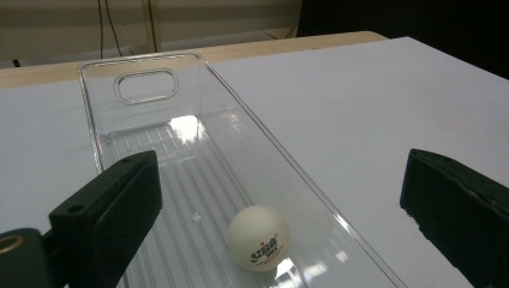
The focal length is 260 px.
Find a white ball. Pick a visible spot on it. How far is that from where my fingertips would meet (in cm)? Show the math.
Where the fingertips would meet: at (276, 161), depth ≈ 11.4 cm
White ball: at (258, 232), depth ≈ 15.3 cm
Ahead = object depth - fingertip depth = 15.3 - 11.4 = 3.9 cm
Right of the fingertips ≈ -0.7 cm
Down from the fingertips ≈ 4.4 cm
Distance = √(ahead² + right² + down²) = √(3.9² + (-0.7)² + 4.4²) = 5.9 cm
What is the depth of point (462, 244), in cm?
6.4
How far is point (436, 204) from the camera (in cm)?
7.2
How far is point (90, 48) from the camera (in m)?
1.273
